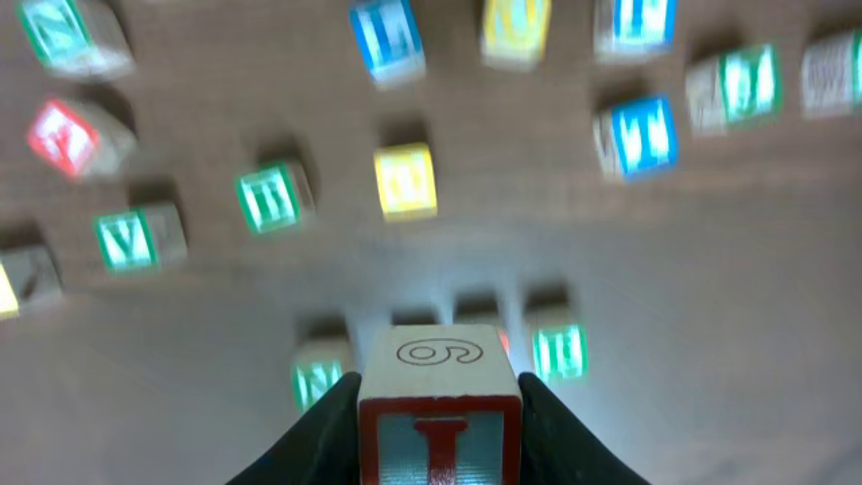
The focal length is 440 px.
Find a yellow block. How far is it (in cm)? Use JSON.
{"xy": [516, 27], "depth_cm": 21.7}
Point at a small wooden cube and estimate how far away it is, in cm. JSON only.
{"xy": [438, 391], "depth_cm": 7.8}
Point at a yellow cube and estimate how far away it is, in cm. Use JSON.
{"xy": [402, 162], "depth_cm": 22.9}
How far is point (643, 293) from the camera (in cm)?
27.4
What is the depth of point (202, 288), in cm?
27.5
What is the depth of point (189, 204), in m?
0.264
